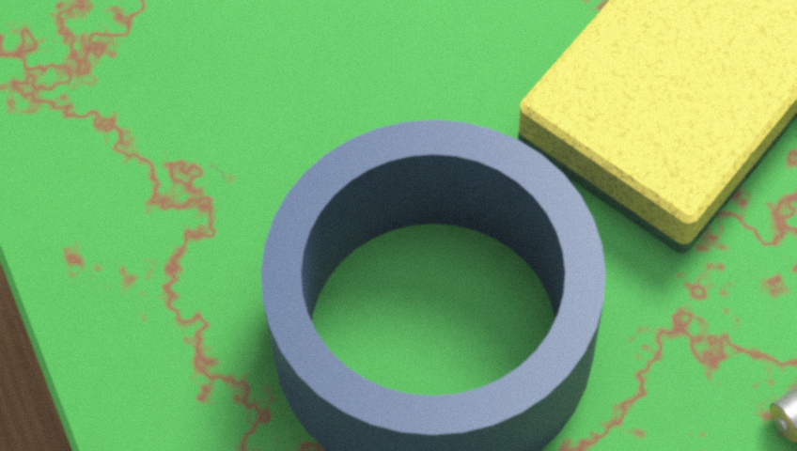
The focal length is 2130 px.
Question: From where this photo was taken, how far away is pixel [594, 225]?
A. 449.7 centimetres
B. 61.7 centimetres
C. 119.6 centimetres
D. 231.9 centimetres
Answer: B.

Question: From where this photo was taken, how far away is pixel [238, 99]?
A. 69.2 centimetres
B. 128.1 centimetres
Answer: A.

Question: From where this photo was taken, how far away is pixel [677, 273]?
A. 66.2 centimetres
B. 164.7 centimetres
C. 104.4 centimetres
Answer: A.

